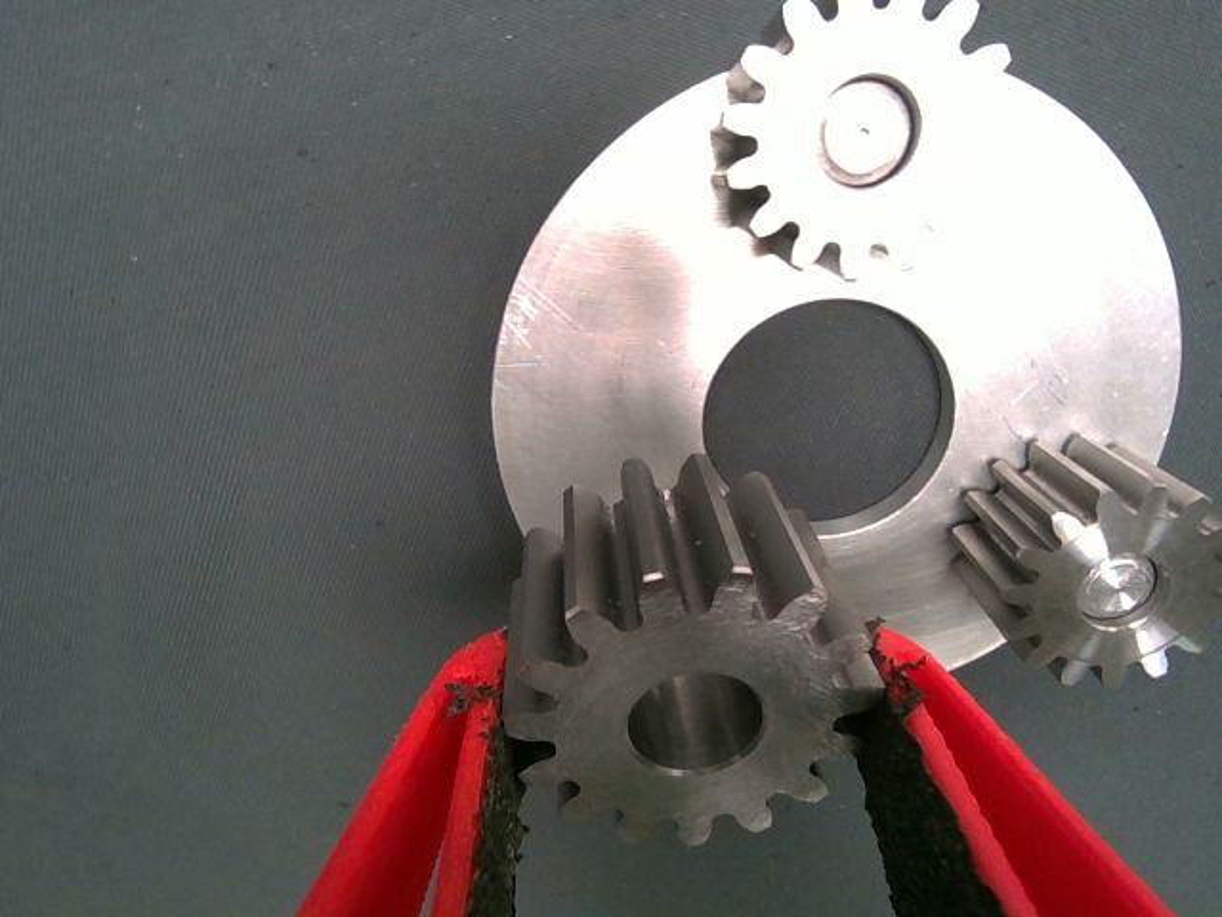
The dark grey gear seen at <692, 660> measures 36 mm across.
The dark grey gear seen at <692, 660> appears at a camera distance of 77 mm.
